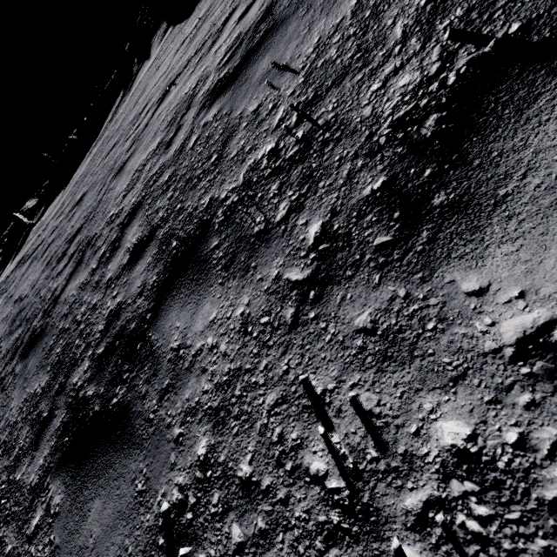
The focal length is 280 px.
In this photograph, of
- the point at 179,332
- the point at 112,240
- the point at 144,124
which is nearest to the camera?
the point at 179,332

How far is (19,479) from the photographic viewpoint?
3.13 m

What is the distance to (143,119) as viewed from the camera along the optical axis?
7207 millimetres

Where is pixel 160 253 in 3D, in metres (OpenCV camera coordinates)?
(-1.21, -0.25, 2.85)

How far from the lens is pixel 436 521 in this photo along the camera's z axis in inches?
31.2

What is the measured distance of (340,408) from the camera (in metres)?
1.09

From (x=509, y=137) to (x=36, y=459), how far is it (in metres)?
4.69

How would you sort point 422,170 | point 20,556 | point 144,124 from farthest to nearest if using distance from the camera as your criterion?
point 144,124 → point 20,556 → point 422,170

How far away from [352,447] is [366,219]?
37.9 inches

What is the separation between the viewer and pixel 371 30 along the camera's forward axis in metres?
1.86

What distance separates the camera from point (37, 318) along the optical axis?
5.99m

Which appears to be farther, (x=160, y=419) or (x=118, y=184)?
(x=118, y=184)

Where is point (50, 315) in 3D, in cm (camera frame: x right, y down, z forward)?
(-427, 69, 521)

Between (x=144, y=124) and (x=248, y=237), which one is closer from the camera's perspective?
(x=248, y=237)

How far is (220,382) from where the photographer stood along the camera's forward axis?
62.9 inches

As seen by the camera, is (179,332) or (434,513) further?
(179,332)

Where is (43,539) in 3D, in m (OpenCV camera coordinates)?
(-1.94, 2.15, 2.29)

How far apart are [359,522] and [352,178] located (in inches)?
57.3

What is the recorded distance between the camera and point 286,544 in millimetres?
1040

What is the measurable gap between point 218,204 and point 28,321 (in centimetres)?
697

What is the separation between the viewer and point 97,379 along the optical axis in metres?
2.74

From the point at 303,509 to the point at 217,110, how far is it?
3.74m

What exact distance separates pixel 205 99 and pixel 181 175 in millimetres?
1347
